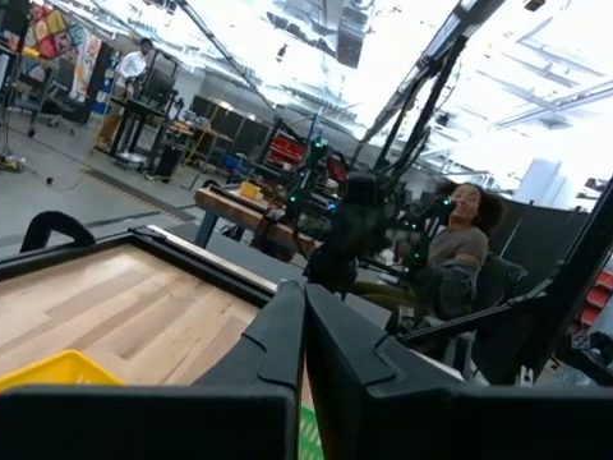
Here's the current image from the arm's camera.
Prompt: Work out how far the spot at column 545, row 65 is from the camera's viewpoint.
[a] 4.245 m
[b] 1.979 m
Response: a

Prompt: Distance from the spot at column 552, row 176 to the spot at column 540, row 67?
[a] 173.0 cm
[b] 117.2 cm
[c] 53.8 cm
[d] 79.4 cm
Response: b

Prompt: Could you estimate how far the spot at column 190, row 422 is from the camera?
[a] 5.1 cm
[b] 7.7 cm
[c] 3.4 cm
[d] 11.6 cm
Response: c

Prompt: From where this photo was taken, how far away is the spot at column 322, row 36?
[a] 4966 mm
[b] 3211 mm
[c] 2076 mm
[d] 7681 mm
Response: a

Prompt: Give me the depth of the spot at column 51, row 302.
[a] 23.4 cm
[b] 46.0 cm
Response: b

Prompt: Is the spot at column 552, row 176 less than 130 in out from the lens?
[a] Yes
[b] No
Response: b

